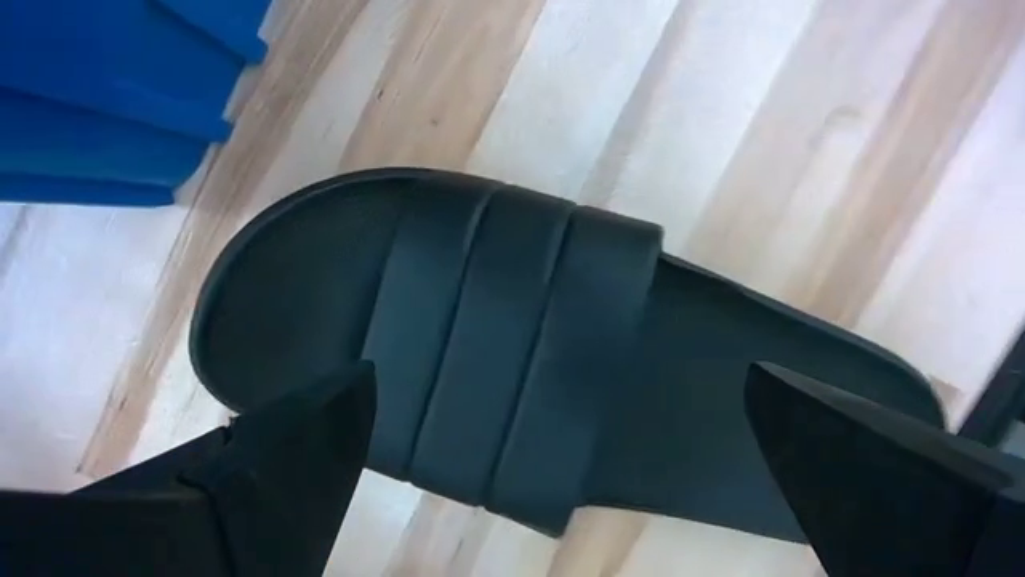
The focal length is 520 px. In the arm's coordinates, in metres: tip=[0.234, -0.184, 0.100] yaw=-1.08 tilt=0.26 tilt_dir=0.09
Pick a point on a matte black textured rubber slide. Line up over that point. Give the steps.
Matte black textured rubber slide: pixel (561, 345)
Going straight down, the gripper lands at: (538, 345)
Gap right in the picture ≈ 0.007 m
Gap up in the picture ≈ 0.000 m
Picture right, in the arm's axes = (cos(yaw), sin(yaw)) = (cos(-1.08), sin(-1.08)) = (0.471, -0.882)
Picture up, in the arm's axes = (-sin(yaw), cos(yaw)) = (0.882, 0.471)
Move = gap right × picture right + gap up × picture up = 0.007 × (0.471, -0.882) + 0.000 × (0.882, 0.471) = (0.003, -0.006) m
Goal = tip + move = (0.234, -0.184) + (0.003, -0.006) = (0.237, -0.190) m
Distance to move = √(0.003² + (-0.006)²) = 0.007 m
Lined up to begin with (within 0.02 m)? 0.007 < 0.02, so yes
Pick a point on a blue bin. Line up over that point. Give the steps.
Blue bin: pixel (119, 66)
Going straight down, the gripper lands at: (538, 345)
Gap right in the picture ≈ -0.111 m
Gap up in the picture ≈ 0.076 m
Picture right, in the arm's axes = (cos(yaw), sin(yaw)) = (cos(-1.08), sin(-1.08)) = (0.471, -0.882)
Picture up, in the arm's axes = (-sin(yaw), cos(yaw)) = (0.882, 0.471)
Move = gap right × picture right + gap up × picture up = -0.111 × (0.471, -0.882) + 0.076 × (0.882, 0.471) = (0.015, 0.134) m
Goal = tip + move = (0.234, -0.184) + (0.015, 0.134) = (0.249, -0.050) m
Distance to move = √(0.015² + 0.134²) = 0.135 m
Lined up to begin with (within 0.02 m)? 0.135 ≥ 0.02, so no
